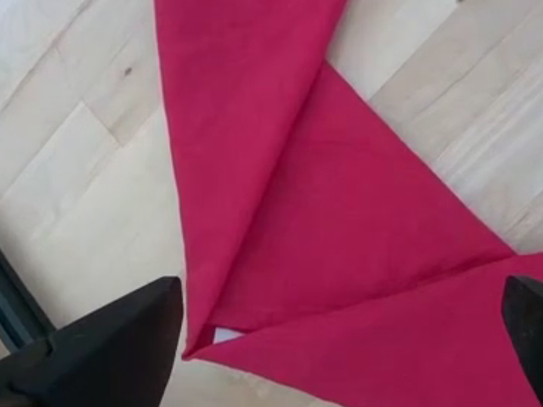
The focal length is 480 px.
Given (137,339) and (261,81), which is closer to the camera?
(137,339)

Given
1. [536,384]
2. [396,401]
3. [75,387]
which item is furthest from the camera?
[396,401]

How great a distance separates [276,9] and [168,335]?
0.21 metres

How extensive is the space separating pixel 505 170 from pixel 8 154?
317 mm

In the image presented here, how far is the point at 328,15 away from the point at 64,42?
186mm

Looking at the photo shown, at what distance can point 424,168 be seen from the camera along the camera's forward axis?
0.770ft

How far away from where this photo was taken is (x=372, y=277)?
23.9cm

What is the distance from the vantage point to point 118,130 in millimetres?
309

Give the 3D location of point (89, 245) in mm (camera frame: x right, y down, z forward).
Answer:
(-115, 27, 311)

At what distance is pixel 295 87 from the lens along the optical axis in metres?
0.25

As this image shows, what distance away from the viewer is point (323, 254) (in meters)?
0.25

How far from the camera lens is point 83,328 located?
80 mm

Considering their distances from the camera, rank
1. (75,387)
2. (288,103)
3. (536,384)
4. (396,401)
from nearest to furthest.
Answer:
(75,387)
(536,384)
(396,401)
(288,103)

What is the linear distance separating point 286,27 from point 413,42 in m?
0.07

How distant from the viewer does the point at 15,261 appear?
0.33 metres

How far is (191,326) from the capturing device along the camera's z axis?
26.1cm

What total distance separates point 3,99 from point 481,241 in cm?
32.5

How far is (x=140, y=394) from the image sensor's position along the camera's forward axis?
86mm

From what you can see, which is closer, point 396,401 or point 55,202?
point 396,401

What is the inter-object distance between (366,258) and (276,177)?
64mm

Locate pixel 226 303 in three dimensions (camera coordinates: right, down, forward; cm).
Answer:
(-2.4, 5.5, 26.2)

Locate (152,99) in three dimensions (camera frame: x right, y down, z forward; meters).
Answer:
(-0.073, -0.064, 0.302)

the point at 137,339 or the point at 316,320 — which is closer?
the point at 137,339
